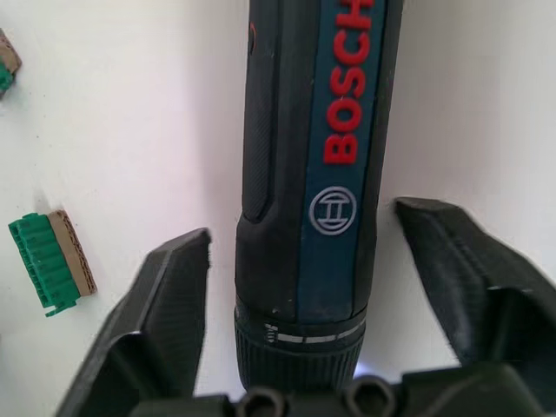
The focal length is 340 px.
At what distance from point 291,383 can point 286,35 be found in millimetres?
86

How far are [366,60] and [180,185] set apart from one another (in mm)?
79

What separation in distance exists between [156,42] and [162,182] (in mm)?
49

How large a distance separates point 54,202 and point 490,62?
0.577 feet

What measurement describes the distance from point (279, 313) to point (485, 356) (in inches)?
1.79

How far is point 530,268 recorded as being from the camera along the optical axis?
62mm

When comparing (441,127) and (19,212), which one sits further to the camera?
(19,212)

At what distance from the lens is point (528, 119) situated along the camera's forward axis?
0.085m

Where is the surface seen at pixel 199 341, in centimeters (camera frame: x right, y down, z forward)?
(-2.1, 3.6, 9.0)

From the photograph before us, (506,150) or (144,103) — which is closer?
(506,150)

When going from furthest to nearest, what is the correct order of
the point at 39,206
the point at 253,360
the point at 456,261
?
the point at 39,206, the point at 253,360, the point at 456,261

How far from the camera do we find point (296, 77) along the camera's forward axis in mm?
70

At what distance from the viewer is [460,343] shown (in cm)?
7.2

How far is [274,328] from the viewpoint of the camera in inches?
3.48

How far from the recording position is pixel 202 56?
0.360ft

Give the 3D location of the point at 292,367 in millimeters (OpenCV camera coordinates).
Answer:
(4, 43, 91)

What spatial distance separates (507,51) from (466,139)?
0.90 inches

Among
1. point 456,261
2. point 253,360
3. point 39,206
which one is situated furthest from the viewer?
point 39,206

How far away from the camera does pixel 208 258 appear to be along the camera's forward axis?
0.106 meters

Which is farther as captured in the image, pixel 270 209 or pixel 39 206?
pixel 39 206

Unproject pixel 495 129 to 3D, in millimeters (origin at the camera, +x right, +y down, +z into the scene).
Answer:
(56, -20, 87)

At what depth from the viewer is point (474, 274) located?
0.065m

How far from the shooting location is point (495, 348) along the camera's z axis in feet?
0.213
